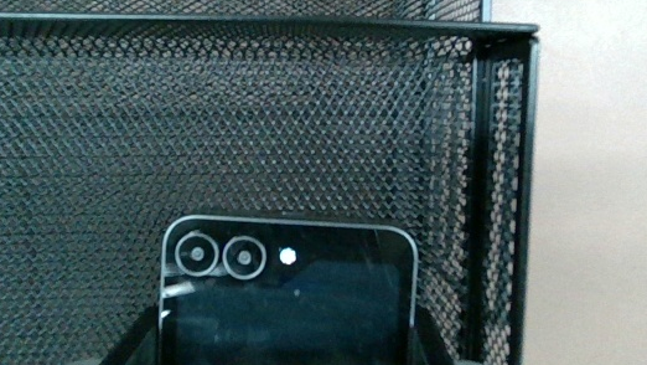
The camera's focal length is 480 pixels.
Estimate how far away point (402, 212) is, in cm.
27.6
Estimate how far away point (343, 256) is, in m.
0.142
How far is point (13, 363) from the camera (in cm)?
26.6
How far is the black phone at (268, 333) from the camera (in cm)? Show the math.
Real span ~ 7.3 cm
Opposite edges: (160, 330), (408, 338)
Span in pixels = sqrt((408 - 160)**2 + (338 - 330)**2) = 248 px
Depth = focal length * real span / span in pixels = 480 * 7.3 / 248 = 14.1 cm
